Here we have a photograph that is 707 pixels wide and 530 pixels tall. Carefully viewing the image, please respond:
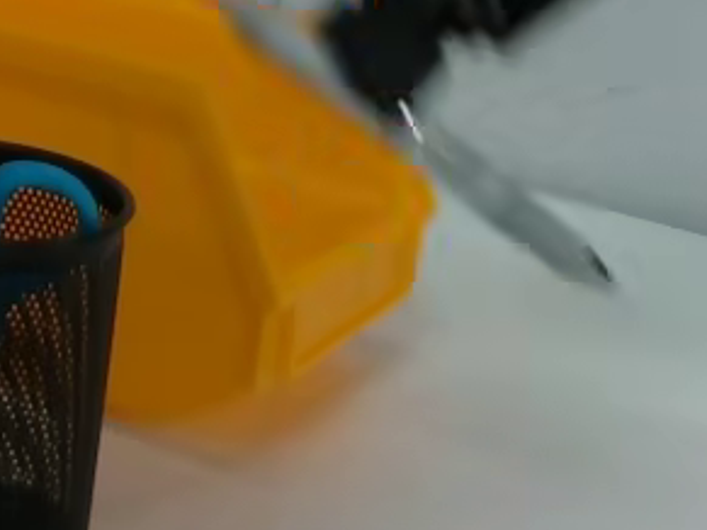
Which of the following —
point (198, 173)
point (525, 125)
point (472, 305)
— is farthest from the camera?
point (525, 125)

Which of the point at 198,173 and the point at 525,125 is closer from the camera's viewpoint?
the point at 198,173

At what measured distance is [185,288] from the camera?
0.461 m

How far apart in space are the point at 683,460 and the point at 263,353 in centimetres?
16.9

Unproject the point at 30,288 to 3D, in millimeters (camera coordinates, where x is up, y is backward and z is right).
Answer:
(-5, -337, -72)

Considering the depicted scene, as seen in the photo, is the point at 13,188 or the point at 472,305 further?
the point at 472,305

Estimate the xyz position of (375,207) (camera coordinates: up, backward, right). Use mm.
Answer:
(22, -561, 8)

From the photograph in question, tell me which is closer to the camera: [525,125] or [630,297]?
[630,297]

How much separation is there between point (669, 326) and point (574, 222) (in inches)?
6.12

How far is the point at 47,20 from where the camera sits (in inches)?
23.59

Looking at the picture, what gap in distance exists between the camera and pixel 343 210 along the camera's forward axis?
22.24 inches

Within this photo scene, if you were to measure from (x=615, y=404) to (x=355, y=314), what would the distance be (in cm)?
11.9

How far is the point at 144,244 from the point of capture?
0.463 metres

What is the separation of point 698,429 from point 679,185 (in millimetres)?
312

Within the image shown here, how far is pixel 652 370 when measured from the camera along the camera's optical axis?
0.609 m

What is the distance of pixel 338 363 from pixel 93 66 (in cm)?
16.8

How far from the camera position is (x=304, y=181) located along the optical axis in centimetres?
57.1

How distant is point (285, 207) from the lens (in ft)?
1.876

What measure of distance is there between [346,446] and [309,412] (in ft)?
0.087

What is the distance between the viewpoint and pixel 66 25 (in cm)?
59.6

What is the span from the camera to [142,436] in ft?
1.584

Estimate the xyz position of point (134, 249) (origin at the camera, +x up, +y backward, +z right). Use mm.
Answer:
(5, -465, -68)

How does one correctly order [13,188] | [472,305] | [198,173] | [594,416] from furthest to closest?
[472,305] > [594,416] > [198,173] > [13,188]
